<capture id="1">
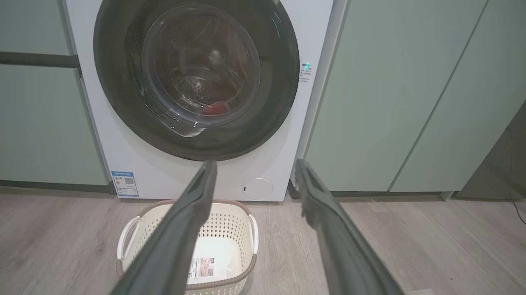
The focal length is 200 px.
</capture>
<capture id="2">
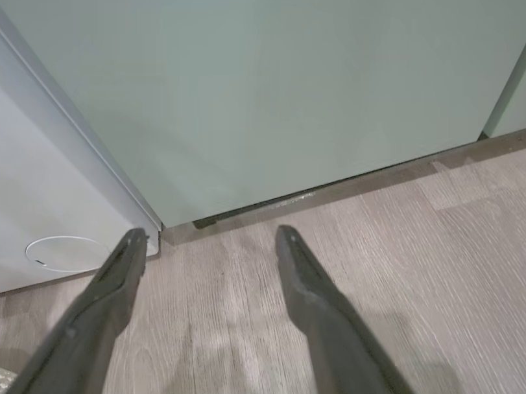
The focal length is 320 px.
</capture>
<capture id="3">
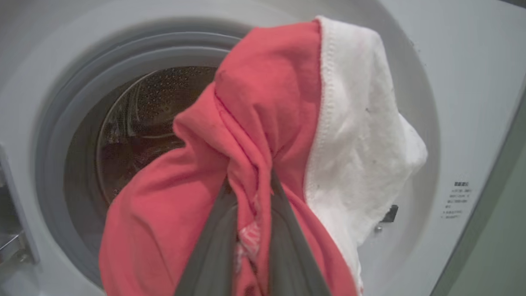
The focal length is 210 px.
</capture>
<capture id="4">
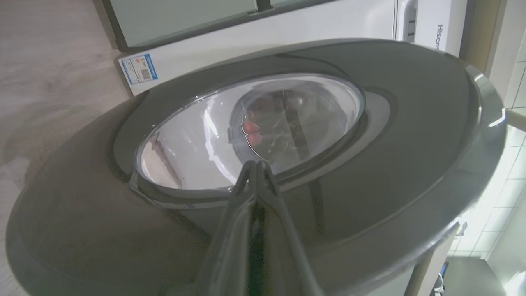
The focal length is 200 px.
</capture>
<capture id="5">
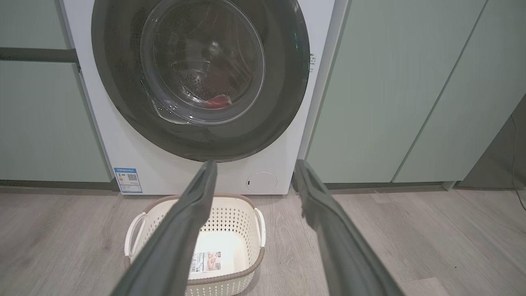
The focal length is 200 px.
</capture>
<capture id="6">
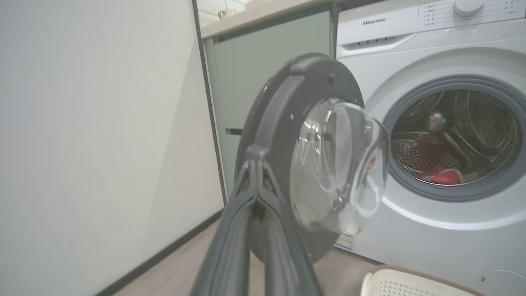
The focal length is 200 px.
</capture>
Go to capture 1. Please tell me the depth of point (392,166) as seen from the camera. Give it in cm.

~79.4 cm

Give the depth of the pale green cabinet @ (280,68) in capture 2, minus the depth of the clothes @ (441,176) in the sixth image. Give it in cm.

-28.4 cm

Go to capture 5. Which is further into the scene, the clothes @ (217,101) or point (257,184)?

Point (257,184)

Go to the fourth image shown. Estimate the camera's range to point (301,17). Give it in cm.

~41.5 cm

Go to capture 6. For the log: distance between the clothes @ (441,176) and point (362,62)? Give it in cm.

~39.8 cm

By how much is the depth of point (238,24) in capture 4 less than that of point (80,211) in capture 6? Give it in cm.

20.0 cm

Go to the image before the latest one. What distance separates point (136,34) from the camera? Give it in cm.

~46.3 cm

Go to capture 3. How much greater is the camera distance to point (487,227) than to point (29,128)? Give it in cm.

~9.0 cm

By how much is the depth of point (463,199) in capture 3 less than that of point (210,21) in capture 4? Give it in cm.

23.2 cm

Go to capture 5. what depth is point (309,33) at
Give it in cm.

~50.6 cm

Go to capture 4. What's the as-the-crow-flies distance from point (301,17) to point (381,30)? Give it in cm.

~15.9 cm

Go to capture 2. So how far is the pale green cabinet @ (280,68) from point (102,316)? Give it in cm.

~25.1 cm

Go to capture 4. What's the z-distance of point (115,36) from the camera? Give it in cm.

~56.0 cm

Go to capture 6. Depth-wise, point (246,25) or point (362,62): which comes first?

Point (362,62)

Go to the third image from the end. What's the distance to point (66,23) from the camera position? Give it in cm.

~48.4 cm

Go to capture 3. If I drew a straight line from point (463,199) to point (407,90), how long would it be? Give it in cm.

~15.0 cm

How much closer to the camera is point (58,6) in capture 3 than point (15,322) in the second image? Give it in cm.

32.4 cm

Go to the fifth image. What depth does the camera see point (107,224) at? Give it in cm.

~64.4 cm

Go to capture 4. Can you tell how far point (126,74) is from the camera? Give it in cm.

~59.9 cm

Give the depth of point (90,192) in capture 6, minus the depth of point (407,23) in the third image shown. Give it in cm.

50.4 cm

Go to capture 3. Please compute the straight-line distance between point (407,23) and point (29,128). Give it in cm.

~33.9 cm

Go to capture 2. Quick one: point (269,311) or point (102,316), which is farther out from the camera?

Point (269,311)

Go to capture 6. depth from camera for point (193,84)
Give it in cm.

~93.1 cm

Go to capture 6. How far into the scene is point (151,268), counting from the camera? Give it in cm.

~85.8 cm

